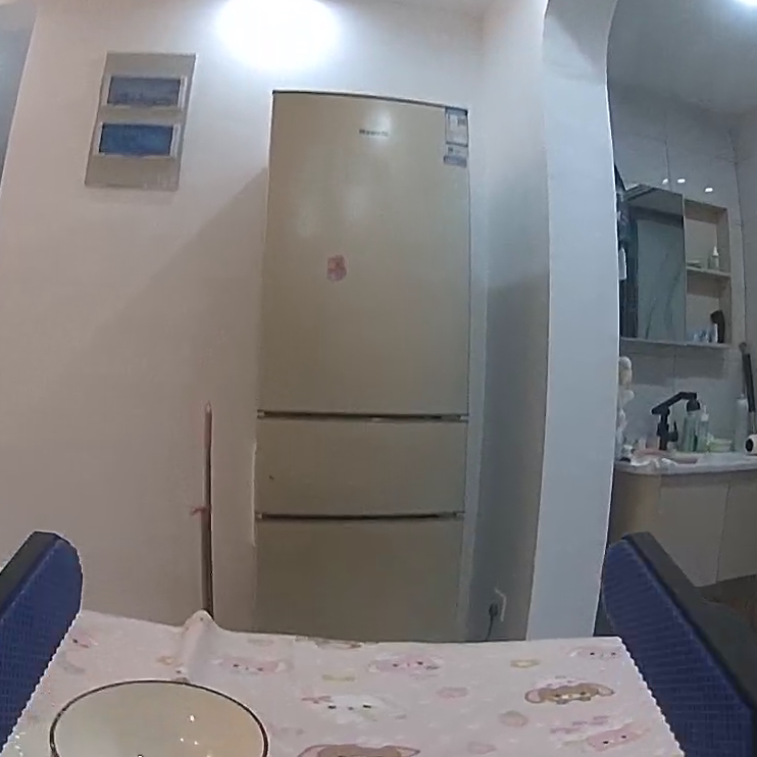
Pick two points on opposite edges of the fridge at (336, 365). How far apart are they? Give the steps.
Actual span ≈ 51.1 cm
Endpoints: (259, 364), (468, 369)
Span in the image = √((468 − 259)² + (369 − 364)²) = 209 px
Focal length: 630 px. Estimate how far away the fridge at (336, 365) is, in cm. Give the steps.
Distance from the camera = focal length × actual span / span in the image = 630 × 51.1 / 209 = 154.0 cm
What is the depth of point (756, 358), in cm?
217.5
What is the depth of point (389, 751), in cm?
44.8
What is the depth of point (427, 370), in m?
1.518
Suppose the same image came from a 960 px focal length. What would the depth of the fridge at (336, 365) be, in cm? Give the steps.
Distance from the camera = focal length × actual span / span in the image = 960 × 51.1 / 209 = 234.7 cm
